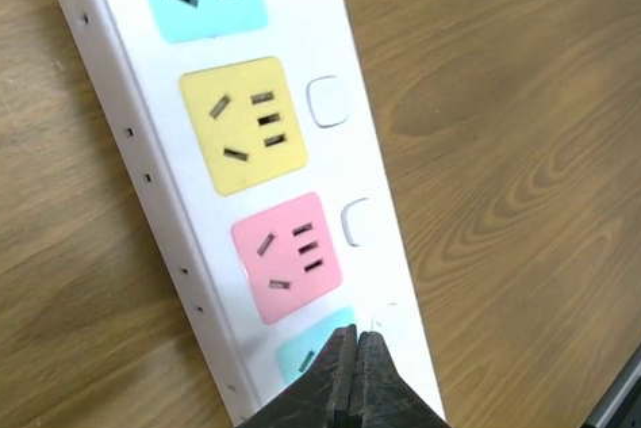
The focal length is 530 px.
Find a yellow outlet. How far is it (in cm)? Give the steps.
Location: (238, 104)
Edge pixels: (227, 66), (265, 180)
Span in the image = sqrt((265 - 227)**2 + (180 - 66)**2) = 120 px
Actual span ~ 3.3 cm
Depth = focal length * actual span / span in the image = 530 * 3.3 / 120 = 14.6 cm
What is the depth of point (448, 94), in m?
0.252
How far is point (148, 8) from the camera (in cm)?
13.2
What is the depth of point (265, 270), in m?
0.161
